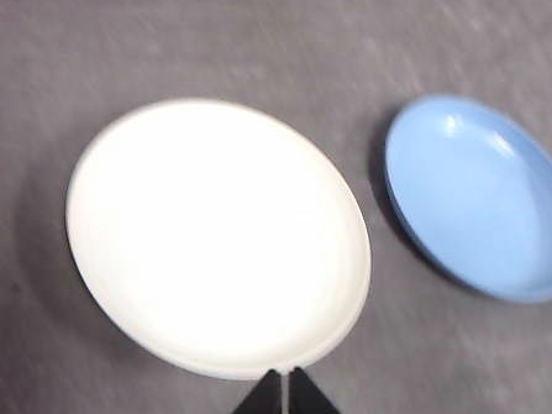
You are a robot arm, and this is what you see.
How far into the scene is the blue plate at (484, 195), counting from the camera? 50.7 centimetres
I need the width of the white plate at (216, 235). 20.4 centimetres
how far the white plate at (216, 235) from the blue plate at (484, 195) 25.9 centimetres
